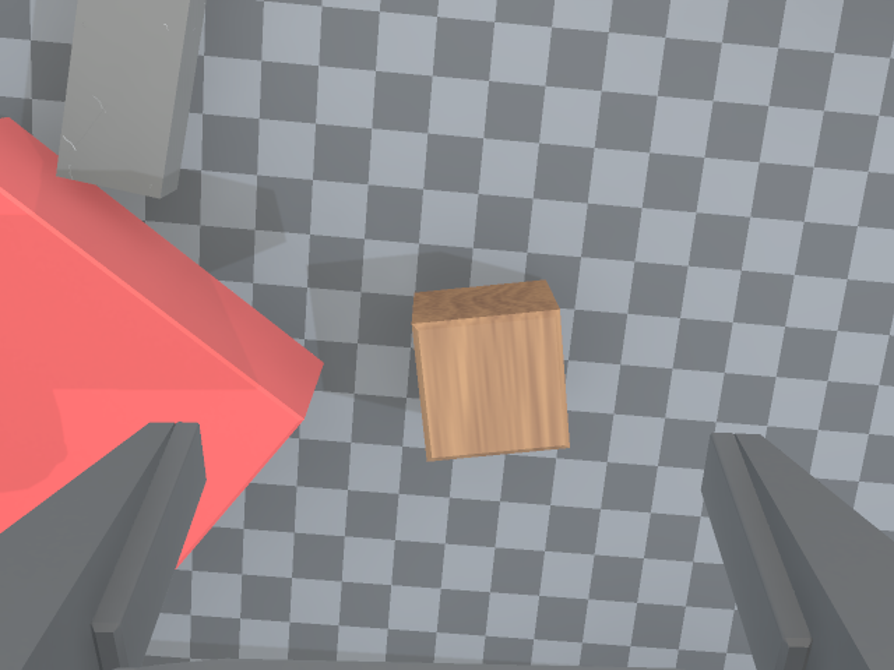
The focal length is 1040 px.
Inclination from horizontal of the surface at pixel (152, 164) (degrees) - 0°
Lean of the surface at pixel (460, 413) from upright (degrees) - 90°
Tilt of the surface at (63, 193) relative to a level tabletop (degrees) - 90°
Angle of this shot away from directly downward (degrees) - 16°
